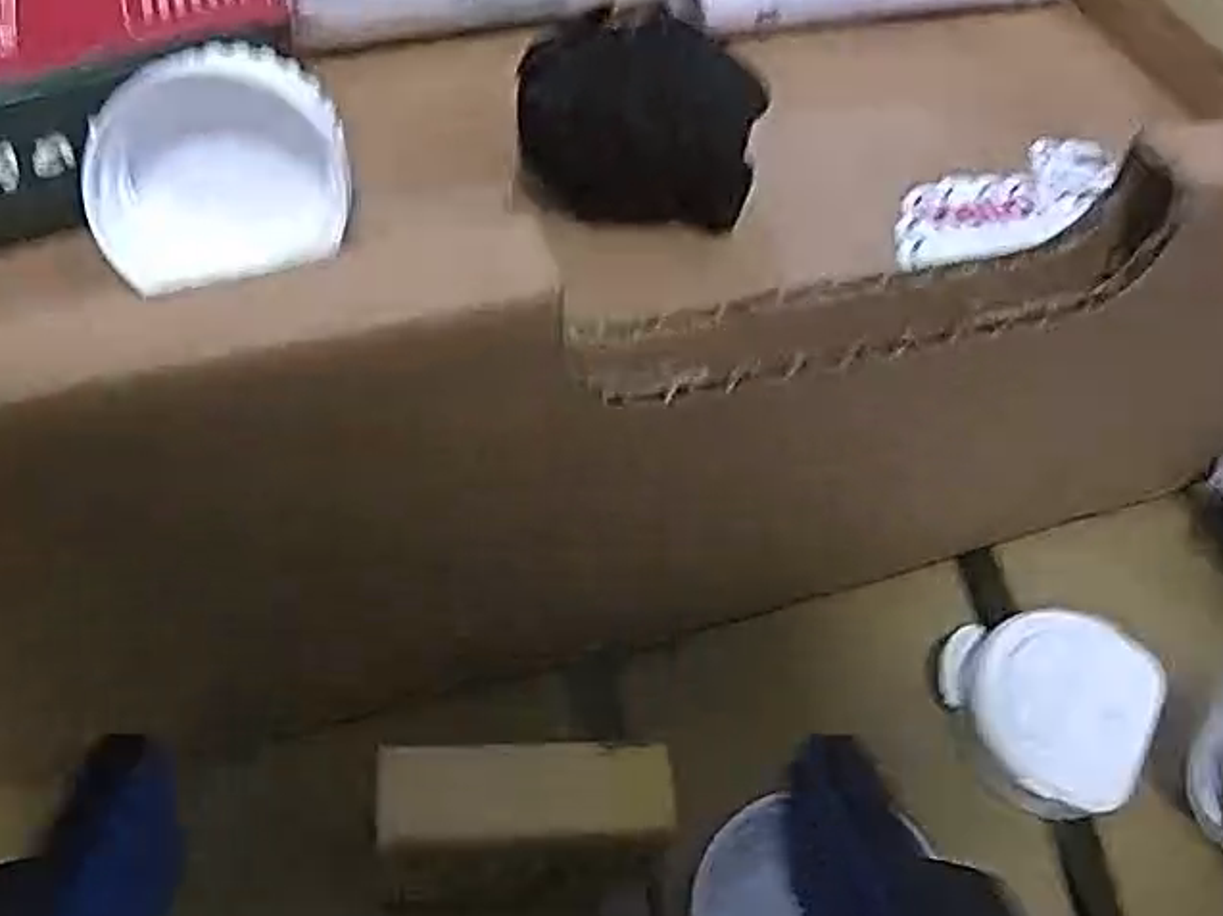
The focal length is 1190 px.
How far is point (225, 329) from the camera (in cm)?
8.8
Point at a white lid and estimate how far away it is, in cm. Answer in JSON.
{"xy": [214, 171], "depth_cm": 16.7}
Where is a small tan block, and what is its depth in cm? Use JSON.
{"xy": [525, 805], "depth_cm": 11.5}
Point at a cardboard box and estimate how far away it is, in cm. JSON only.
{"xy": [290, 494], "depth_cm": 10.3}
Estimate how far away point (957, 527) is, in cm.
14.6
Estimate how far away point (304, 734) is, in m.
0.140
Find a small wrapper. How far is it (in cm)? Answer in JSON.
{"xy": [993, 198], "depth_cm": 20.1}
